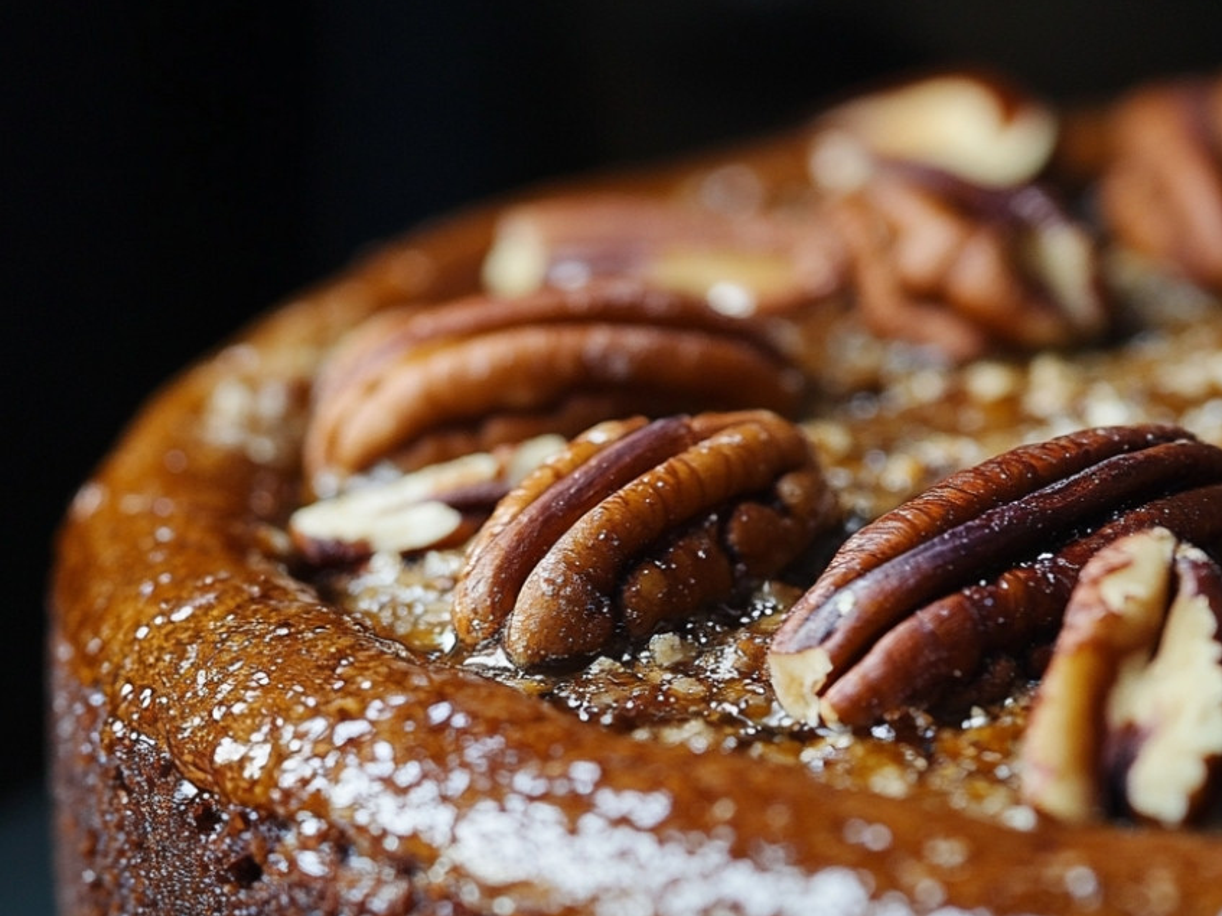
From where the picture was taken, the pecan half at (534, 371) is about 0.167 m away.
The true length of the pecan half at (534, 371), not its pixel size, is 0.029 m.
